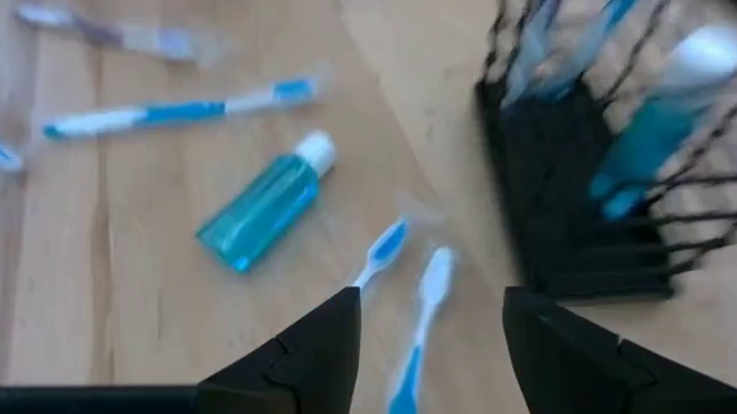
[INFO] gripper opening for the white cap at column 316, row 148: 2.1 centimetres.
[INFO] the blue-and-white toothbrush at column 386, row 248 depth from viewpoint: 21.2 centimetres.
